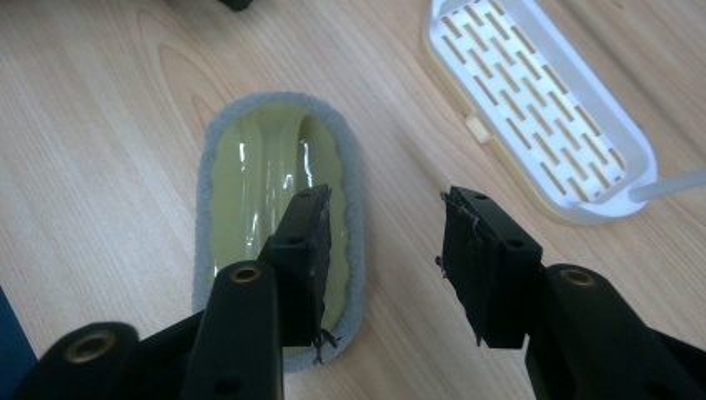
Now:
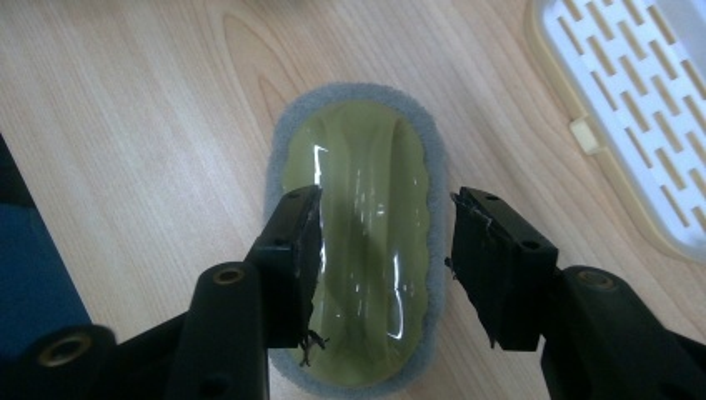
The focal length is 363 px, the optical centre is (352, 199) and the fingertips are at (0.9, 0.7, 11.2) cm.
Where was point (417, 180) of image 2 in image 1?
[330, 168]
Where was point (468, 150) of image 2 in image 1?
[382, 147]
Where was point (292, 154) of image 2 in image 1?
[219, 153]
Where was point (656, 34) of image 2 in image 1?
[521, 46]
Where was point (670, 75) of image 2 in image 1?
[535, 76]
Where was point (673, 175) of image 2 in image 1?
[549, 153]
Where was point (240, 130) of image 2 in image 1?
[176, 142]
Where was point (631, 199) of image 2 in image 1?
[520, 176]
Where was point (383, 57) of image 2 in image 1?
[303, 74]
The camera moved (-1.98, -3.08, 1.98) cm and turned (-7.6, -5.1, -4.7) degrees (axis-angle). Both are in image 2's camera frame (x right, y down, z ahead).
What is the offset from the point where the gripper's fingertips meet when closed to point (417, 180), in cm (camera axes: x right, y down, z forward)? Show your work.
Match in image 1: (330, 168)
Lens distortion: small
Corrected for the turn = (330, 168) rotated by (7.6, 5.1, 4.7) degrees = (367, 118)
Parallax in y = 118 - 180 = -62 px
Pixels from centre = 118 - 199 = -81 px
Depth = (focal length * move down - pixels from centre * move ahead) / parallax = (363 * (-3.08) - (-81) * 1.98) / (-62) = (-1118.04 - (-160.38)) / (-62) = -957.66 / (-62) = 15.4 cm
Right of the camera = (x - centre x) * depth / focal length = (417 - 352) * 15.4 / 363 = 2.8 cm
Down from the camera = (y - centre y) * depth / focal length = (180 - 199) * 15.4 / 363 = -0.8 cm
From the fingertips = (right, down, depth) - fingertips = (2.8, -0.8, 15.4) - (0.9, 0.7, 11.2) = (1.9, -1.5, 4.2) cm
If I closed now, would that point be between the fingertips? no
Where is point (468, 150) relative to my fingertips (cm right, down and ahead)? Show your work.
Match in image 1: (382, 147)
Lens distortion: small
Corrected for the turn = (382, 147) rotated by (7.6, 5.1, 4.7) degrees = (423, 100)
Parallax in y = 100 - 150 = -50 px
Pixels from centre = 100 - 199 = -99 px
Depth = (focal length * move down - pixels from centre * move ahead) / parallax = (363 * (-3.08) - (-99) * 1.98) / (-50) = (-1118.04 - (-196.02)) / (-50) = -922.02 / (-50) = 18.4 cm
Right of the camera = (x - centre x) * depth / focal length = (468 - 352) * 18.4 / 363 = 5.9 cm
Down from the camera = (y - centre y) * depth / focal length = (150 - 199) * 18.4 / 363 = -2.5 cm
From the fingertips = (right, down, depth) - fingertips = (5.9, -2.5, 18.4) - (0.9, 0.7, 11.2) = (5.0, -3.2, 7.2) cm
If I closed now, would that point be between the fingertips? no
